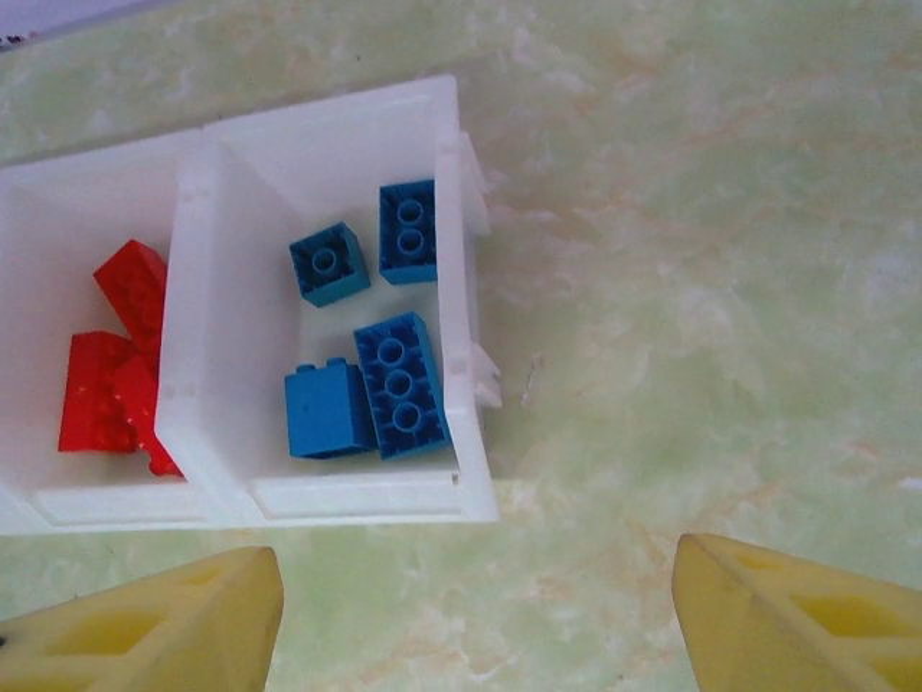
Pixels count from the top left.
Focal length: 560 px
Operator: Which way should the camera pan to push the red lego at pixel column 94, row 426 further from the centre of the view, right or left?
Robot: Right
Operator: Hauling the red lego at pixel column 94, row 426 over to the glossy blue studded brick at pixel column 332, row 424, which side of the red lego at pixel column 94, row 426 is the trailing side, left or right?
Robot: Left
